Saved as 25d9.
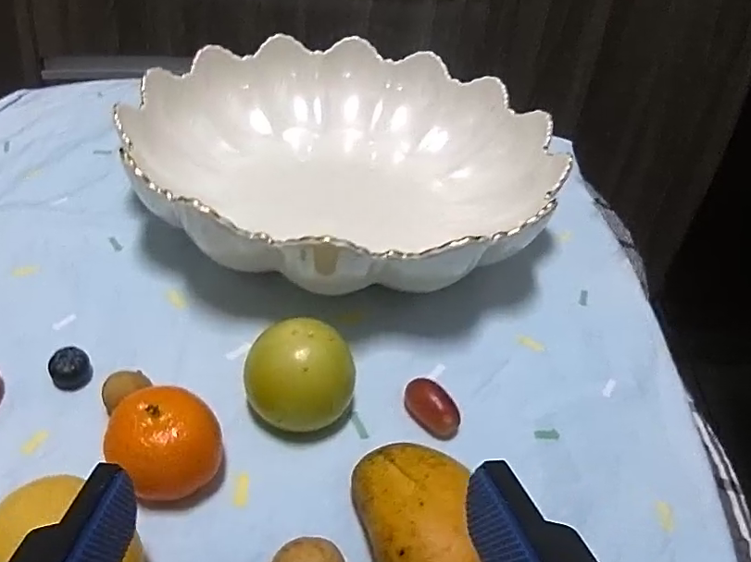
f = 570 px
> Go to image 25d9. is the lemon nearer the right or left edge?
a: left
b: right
a
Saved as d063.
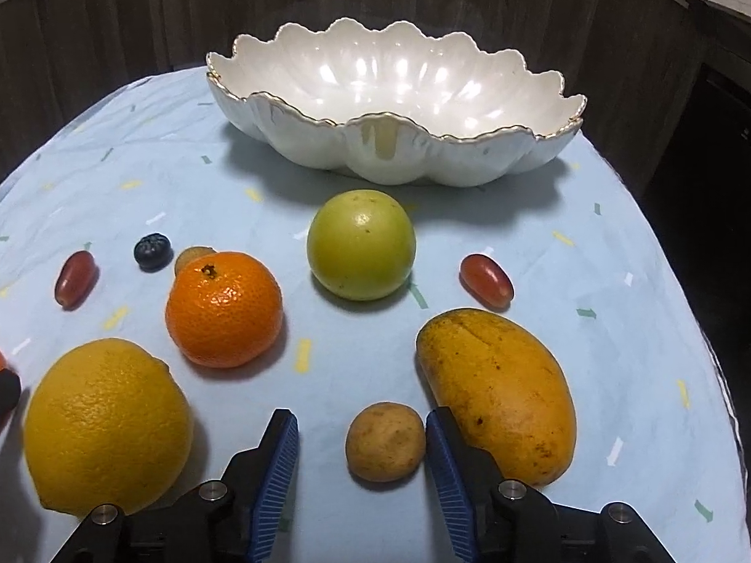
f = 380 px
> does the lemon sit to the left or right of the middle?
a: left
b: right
a
